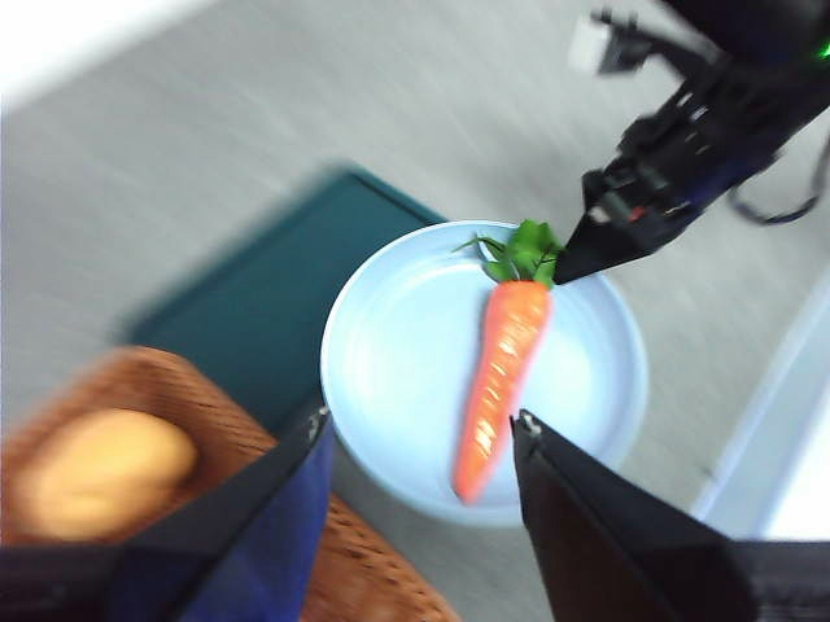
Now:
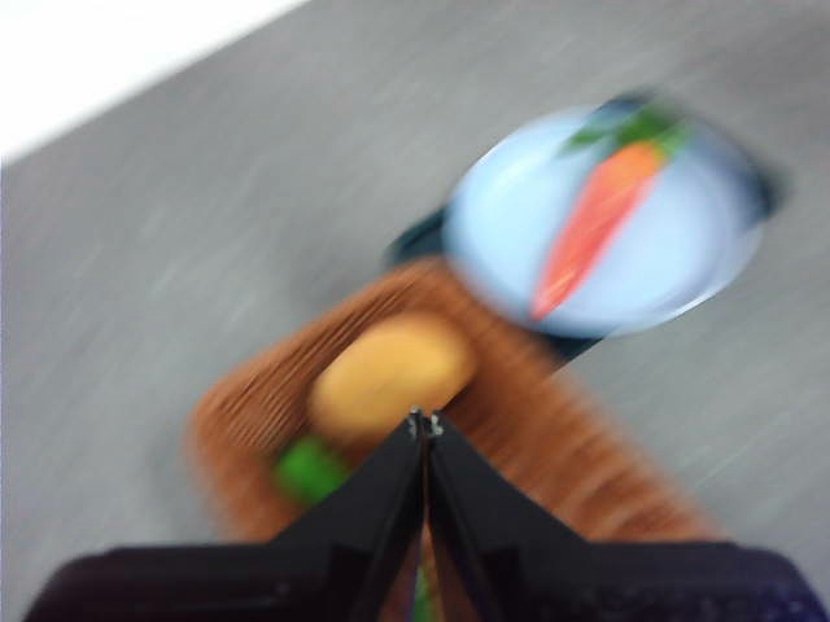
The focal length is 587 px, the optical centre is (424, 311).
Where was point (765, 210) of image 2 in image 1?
hidden
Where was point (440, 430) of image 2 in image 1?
on the gripper
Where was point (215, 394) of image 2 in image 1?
out of view
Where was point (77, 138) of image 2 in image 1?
out of view
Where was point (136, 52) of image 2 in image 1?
out of view
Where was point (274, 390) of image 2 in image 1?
out of view
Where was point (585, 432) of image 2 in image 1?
hidden
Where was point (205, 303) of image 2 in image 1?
out of view
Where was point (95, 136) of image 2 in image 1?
out of view
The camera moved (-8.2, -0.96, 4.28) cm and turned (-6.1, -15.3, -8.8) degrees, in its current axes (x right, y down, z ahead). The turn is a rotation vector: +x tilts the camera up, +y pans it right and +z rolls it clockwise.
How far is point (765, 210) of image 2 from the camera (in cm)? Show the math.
Match in image 1: hidden, so can't triangulate
Depth ≈ 44.2 cm
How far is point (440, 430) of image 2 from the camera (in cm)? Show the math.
Match in image 1: it moves with the camera, so can't triangulate
Depth ≈ 11.9 cm
